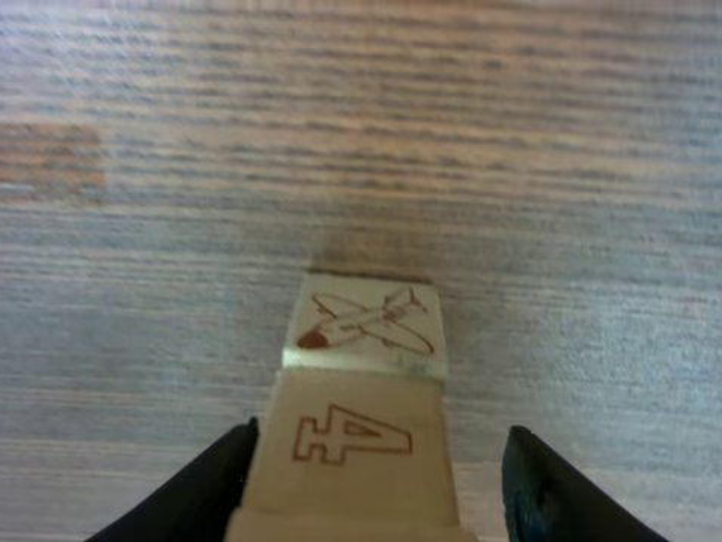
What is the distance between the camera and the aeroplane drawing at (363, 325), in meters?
0.095 m.

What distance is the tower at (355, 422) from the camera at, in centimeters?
7.8 cm.

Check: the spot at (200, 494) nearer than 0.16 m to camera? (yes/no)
Yes.

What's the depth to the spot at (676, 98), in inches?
3.6 in.

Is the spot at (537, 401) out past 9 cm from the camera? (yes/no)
Yes.

